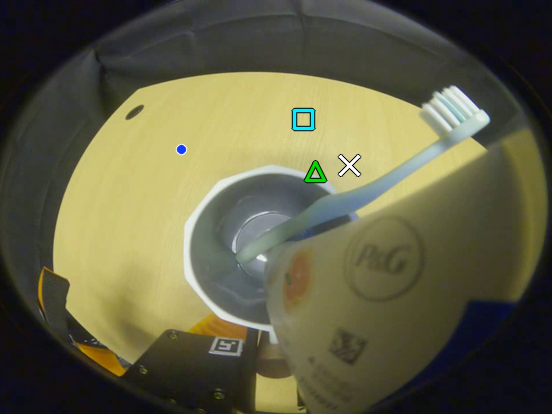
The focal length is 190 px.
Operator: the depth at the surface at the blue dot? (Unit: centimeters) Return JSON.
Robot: {"result_cm": 26.1}
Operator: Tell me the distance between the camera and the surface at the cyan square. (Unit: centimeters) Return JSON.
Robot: {"result_cm": 26.8}
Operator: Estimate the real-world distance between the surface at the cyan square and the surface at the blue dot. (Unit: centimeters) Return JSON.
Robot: {"result_cm": 20.7}
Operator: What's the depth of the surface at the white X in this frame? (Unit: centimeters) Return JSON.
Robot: {"result_cm": 24.0}
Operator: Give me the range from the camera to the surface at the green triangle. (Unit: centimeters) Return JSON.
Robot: {"result_cm": 23.9}
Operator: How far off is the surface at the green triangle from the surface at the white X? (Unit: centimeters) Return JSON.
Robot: {"result_cm": 5.2}
